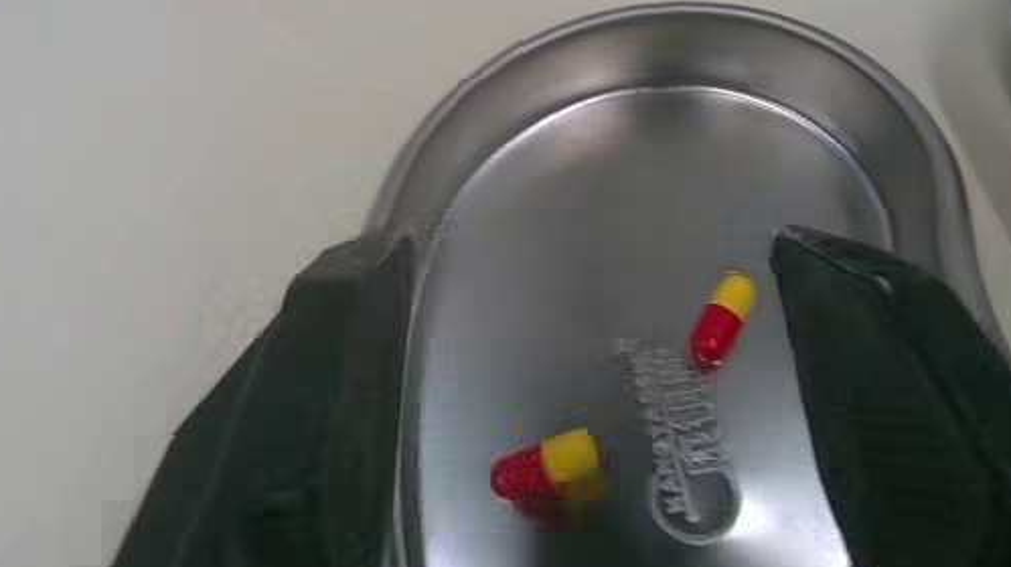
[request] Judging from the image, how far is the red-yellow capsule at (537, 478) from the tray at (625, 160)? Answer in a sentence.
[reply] I get 3 inches.
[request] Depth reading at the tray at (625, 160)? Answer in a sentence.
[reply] It's roughly 7 inches from the lens.
